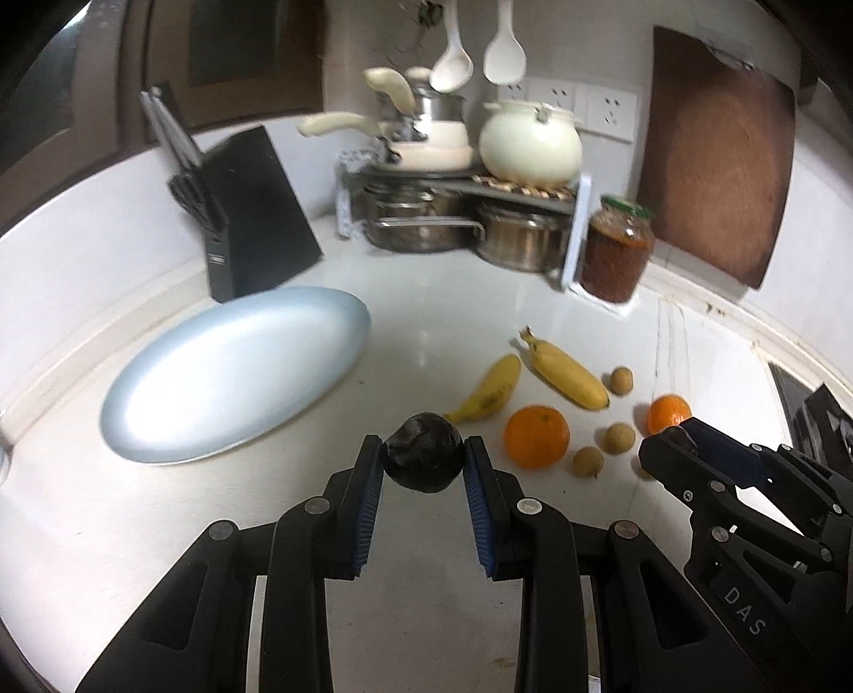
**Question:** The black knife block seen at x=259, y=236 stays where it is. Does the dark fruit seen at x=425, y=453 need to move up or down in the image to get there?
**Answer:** up

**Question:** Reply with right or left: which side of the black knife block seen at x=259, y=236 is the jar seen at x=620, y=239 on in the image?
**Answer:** right

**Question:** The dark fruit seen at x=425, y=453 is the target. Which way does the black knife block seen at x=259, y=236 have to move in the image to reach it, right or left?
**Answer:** right

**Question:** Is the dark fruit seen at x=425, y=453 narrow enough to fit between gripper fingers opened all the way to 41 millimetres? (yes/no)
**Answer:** yes

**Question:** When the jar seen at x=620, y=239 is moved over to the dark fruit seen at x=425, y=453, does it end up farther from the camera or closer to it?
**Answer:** closer

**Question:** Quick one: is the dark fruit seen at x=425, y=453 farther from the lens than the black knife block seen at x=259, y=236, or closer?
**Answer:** closer

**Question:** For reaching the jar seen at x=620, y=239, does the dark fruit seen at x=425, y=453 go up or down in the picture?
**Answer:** up

